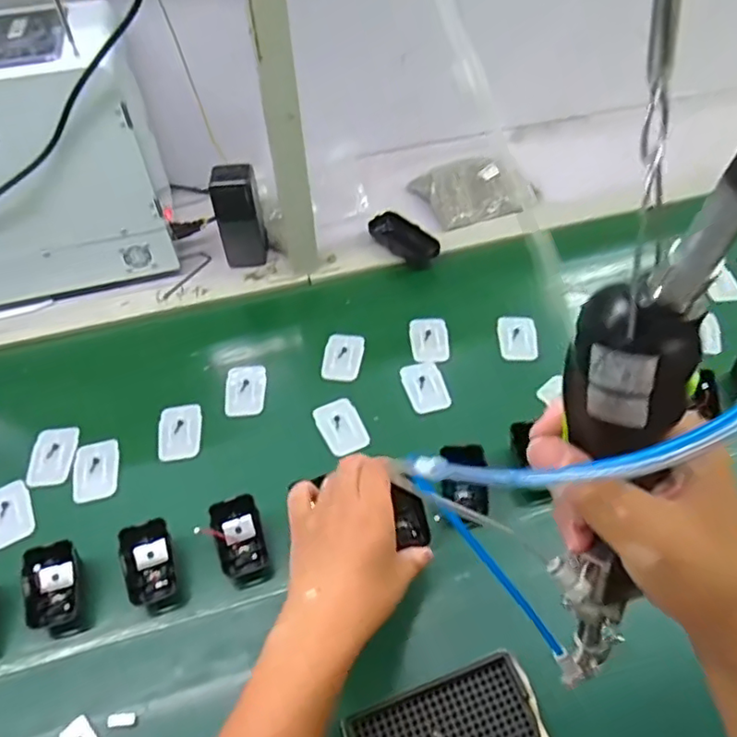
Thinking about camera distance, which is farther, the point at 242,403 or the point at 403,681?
the point at 242,403

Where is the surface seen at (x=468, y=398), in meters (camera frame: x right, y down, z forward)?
(0.110, 0.033, 0.654)

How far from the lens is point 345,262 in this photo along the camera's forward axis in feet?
2.733

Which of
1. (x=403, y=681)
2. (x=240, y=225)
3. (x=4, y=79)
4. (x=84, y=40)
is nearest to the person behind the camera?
(x=403, y=681)

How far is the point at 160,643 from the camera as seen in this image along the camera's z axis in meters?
0.501

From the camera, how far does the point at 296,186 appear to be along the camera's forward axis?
0.707 metres

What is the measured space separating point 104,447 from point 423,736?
1.384 feet

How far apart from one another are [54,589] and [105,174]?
1.469 ft

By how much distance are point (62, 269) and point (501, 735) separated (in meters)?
0.702

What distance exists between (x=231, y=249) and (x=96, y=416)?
0.332m

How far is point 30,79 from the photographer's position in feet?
1.974

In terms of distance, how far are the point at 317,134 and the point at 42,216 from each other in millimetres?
423

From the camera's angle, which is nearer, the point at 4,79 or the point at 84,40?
the point at 4,79

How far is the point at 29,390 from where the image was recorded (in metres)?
0.826

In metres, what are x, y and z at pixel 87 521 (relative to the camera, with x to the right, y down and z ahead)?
(-0.279, 0.152, 0.590)

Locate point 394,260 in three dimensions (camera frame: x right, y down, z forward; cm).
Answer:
(3.6, -14.7, 81.4)

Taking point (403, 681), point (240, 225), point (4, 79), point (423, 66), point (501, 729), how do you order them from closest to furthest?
point (501, 729)
point (403, 681)
point (4, 79)
point (240, 225)
point (423, 66)

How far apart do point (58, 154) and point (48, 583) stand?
45.1 cm

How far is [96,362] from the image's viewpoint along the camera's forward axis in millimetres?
867

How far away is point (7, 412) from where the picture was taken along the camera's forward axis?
0.816m

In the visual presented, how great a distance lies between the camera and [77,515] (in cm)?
59.3

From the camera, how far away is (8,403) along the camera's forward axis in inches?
32.04

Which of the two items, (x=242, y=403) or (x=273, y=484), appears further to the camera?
(x=242, y=403)
